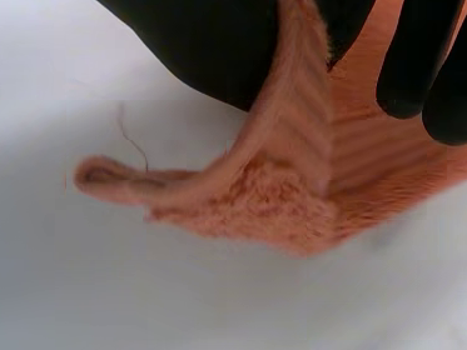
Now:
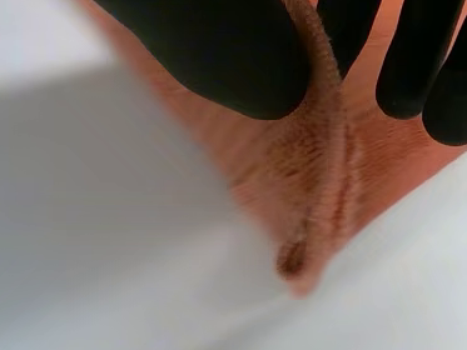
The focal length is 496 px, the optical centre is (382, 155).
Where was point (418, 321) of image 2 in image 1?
out of view
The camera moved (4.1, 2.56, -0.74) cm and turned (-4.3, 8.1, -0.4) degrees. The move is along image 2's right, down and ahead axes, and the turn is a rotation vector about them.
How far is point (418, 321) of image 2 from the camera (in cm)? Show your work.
In image 1: out of view, so can't triangulate
Depth ≈ 24.3 cm
